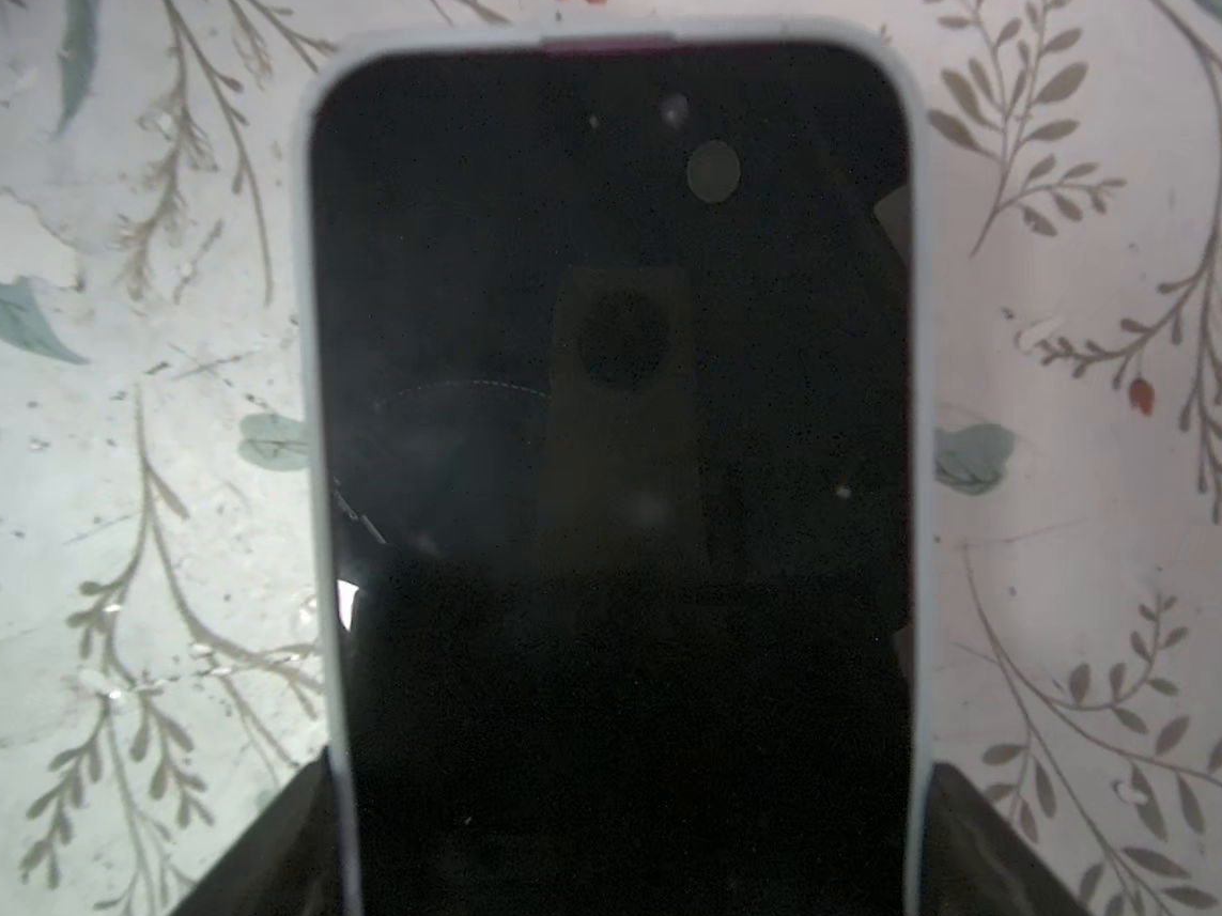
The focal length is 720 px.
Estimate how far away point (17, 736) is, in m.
0.132
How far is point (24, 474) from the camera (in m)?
0.134
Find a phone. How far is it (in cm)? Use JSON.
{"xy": [609, 300], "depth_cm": 8.5}
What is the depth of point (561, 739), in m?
0.087
